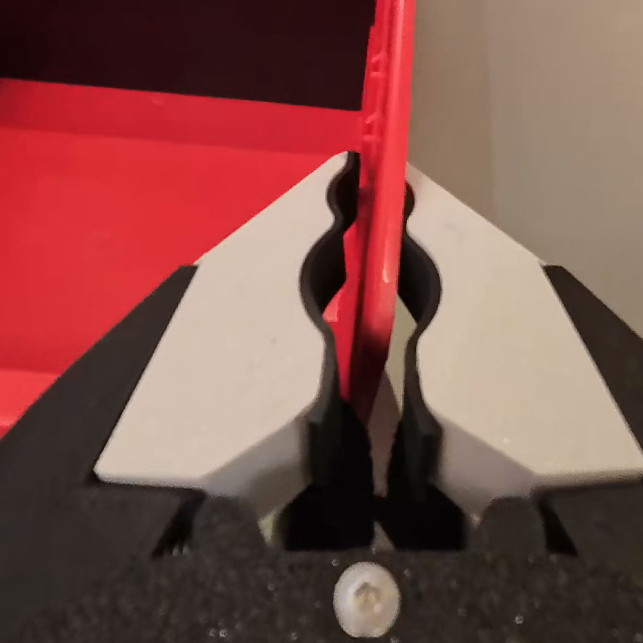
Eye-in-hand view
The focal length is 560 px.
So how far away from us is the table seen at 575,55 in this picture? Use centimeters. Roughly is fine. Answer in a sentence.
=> The estimated depth of the table seen at 575,55 from the camera is 24 cm.
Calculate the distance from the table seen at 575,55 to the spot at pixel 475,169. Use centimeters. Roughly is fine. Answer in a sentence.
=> Taking depth into account, the table seen at 575,55 and the spot at pixel 475,169 are 9 cm apart.
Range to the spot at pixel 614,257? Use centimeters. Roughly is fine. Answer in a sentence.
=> The photo places the spot at pixel 614,257 at a depth of 21 cm.
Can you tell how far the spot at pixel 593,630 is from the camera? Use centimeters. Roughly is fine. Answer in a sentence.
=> The spot at pixel 593,630 appears at a camera distance of 5 cm.
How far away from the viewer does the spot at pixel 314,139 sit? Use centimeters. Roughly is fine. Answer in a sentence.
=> From where the picture was taken, the spot at pixel 314,139 is about 23 cm away.
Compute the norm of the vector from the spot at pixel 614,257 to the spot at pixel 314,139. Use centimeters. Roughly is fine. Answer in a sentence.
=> The spot at pixel 314,139 lies at a distance from the spot at pixel 614,257 of about 13 cm.
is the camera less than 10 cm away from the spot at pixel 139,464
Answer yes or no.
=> yes
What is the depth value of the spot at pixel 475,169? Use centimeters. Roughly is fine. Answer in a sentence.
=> Measured from the camera, the spot at pixel 475,169 is 22 cm away.
